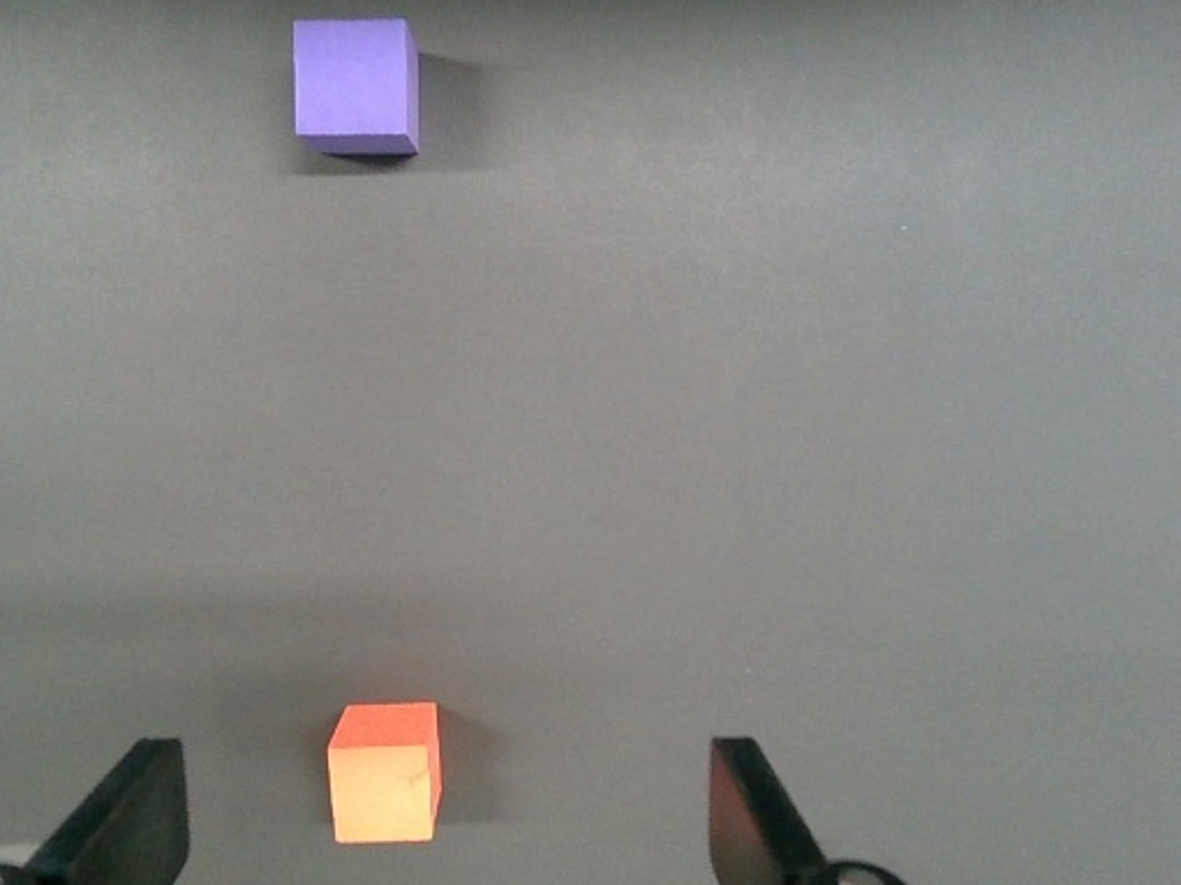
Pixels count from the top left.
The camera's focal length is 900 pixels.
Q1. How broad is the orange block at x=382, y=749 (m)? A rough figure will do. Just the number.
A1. 0.07

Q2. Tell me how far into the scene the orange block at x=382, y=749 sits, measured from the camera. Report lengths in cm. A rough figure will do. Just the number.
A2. 54

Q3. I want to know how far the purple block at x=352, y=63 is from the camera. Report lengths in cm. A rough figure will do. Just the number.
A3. 48

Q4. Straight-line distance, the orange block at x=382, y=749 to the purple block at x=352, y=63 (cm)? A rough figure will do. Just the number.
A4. 39

